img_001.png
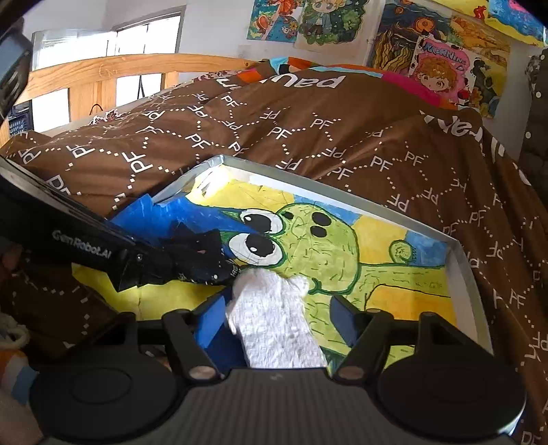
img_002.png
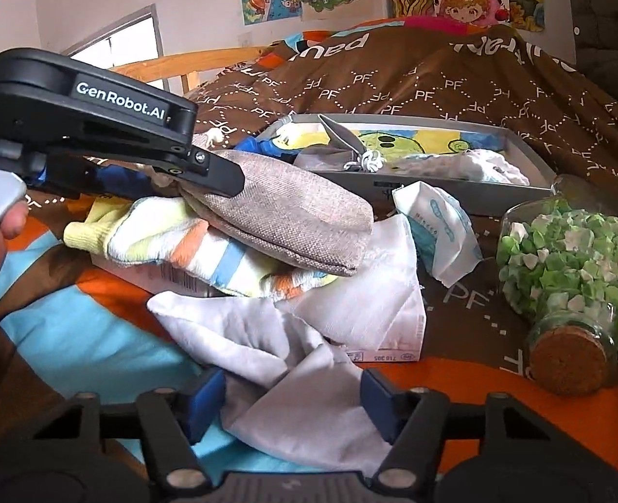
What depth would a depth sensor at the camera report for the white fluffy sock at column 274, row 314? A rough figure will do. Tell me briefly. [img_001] 0.18m.
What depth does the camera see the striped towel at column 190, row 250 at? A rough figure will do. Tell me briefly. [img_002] Looks like 0.17m.
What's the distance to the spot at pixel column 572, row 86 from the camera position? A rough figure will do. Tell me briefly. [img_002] Around 0.44m.
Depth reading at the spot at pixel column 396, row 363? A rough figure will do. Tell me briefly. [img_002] Looks like 0.19m.
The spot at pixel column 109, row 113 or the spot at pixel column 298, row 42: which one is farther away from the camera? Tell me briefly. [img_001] The spot at pixel column 298, row 42, it's more distant.
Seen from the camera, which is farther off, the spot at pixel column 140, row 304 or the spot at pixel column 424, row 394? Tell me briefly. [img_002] Farther: the spot at pixel column 140, row 304
